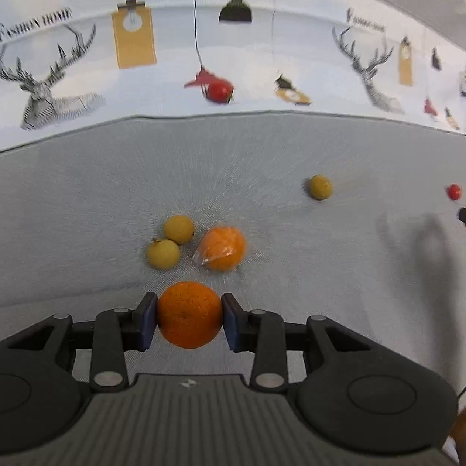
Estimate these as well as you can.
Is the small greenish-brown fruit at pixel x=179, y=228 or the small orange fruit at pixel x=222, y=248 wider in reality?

the small orange fruit

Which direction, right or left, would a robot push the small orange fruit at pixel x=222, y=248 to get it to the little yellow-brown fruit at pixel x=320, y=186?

right

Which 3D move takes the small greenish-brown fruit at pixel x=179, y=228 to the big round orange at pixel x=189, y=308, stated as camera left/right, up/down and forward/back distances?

right: 9 millimetres / down: 39 millimetres / back: 97 millimetres

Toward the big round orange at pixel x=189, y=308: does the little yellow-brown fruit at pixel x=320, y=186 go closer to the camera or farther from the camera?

closer

